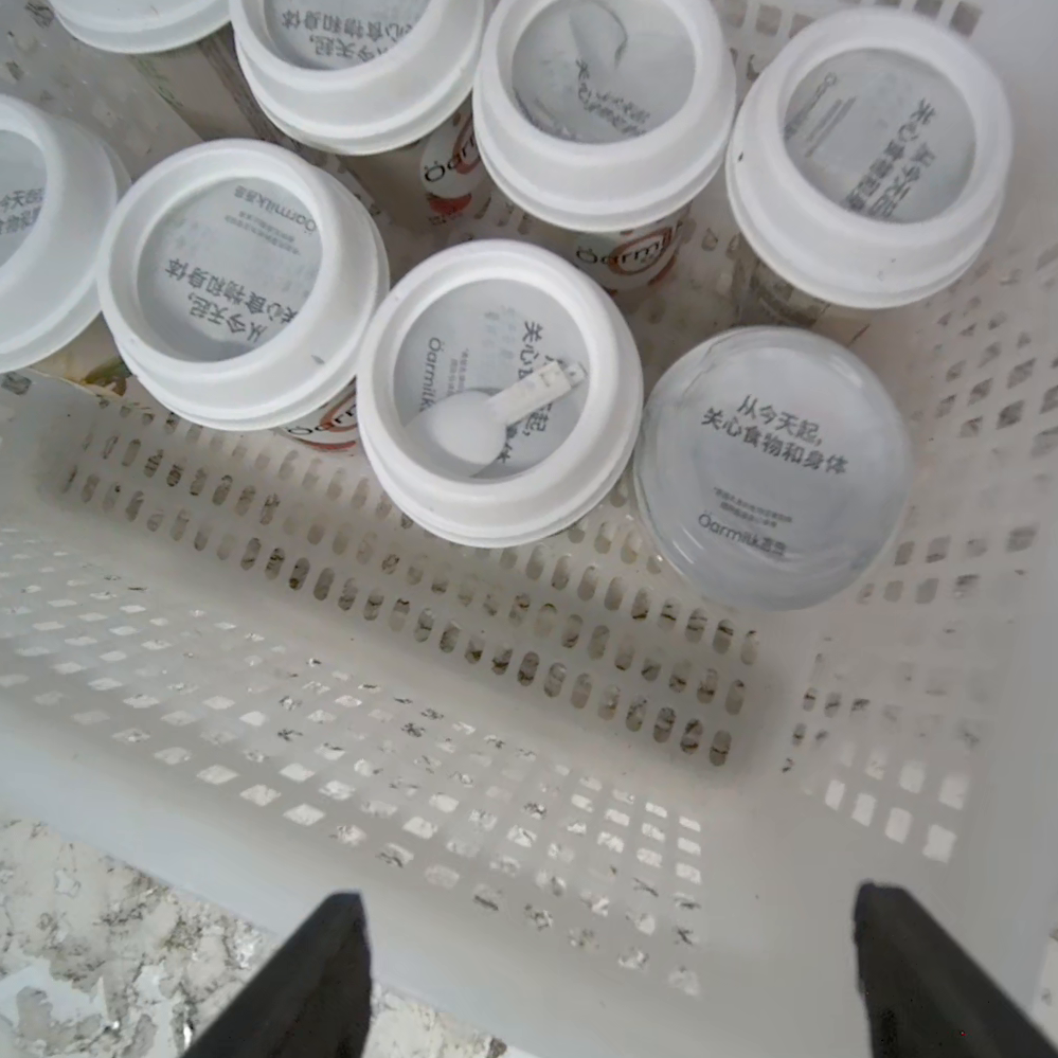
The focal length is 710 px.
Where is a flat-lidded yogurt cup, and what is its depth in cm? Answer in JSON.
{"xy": [608, 85], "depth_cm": 18.2}
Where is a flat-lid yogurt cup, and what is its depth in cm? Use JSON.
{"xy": [241, 266], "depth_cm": 17.9}
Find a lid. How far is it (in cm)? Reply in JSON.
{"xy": [771, 469], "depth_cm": 18.8}
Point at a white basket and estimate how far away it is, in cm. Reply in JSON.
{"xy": [608, 778], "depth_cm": 22.1}
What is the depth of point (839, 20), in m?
0.172
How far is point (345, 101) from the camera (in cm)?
17.9
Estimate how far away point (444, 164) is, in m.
0.215
